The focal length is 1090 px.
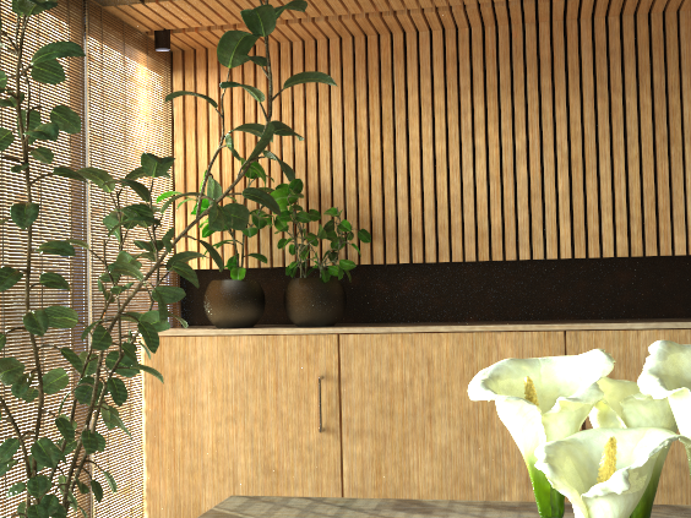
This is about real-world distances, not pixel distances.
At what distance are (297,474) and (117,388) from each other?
6.66 feet

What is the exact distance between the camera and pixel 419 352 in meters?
6.04

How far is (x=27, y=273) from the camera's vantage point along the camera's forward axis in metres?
4.11

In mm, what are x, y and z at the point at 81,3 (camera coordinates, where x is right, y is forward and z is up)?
(-1387, 5630, 1346)

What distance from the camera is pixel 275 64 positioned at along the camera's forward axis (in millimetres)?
6867

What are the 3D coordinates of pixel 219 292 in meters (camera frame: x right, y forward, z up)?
(-0.74, 6.40, -0.20)

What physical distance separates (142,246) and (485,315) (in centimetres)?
261

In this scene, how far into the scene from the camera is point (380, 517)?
2.58 meters

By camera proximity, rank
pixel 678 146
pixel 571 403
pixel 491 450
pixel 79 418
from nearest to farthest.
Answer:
pixel 571 403, pixel 79 418, pixel 491 450, pixel 678 146

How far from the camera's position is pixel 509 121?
21.6 ft

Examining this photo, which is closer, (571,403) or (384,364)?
(571,403)

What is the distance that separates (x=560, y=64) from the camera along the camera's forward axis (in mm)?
6546

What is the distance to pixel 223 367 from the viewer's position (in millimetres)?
6245

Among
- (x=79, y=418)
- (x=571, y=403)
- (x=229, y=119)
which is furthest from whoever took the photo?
(x=229, y=119)

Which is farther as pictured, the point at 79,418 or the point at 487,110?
the point at 487,110

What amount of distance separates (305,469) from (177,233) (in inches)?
70.8

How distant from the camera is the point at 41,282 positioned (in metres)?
4.19

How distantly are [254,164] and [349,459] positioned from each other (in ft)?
5.91

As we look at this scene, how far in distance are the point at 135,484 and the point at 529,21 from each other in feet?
11.7

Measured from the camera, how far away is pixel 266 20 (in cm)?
408

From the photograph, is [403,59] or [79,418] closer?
[79,418]

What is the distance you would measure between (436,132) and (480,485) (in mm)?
2129

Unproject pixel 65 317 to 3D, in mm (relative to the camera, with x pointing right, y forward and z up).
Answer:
(-1338, 5133, -281)
